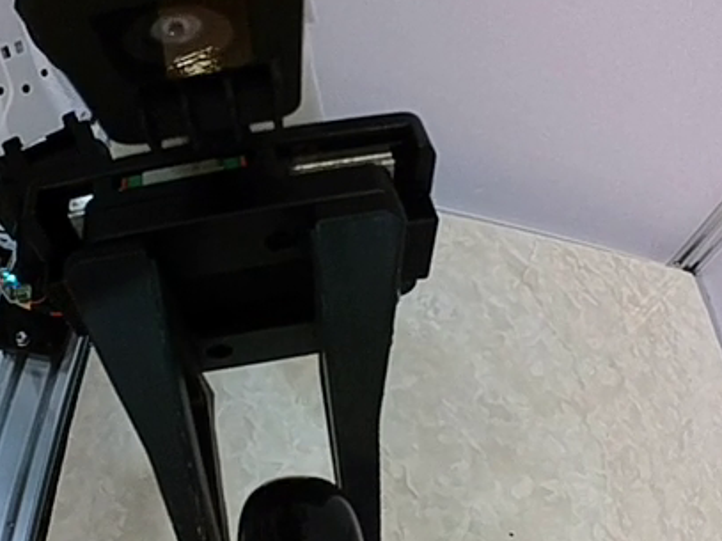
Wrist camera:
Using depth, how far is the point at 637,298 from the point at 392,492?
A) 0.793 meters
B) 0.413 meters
B

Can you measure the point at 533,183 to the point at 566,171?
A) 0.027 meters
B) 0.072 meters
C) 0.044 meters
C

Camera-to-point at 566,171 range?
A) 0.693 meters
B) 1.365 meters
A

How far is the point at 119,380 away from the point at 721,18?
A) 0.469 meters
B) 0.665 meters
B

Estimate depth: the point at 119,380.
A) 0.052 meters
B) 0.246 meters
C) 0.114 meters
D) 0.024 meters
C

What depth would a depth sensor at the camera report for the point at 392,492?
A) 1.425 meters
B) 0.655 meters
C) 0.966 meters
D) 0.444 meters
D

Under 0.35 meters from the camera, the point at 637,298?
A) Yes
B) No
B

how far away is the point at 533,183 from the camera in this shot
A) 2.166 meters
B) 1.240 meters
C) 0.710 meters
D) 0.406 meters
C

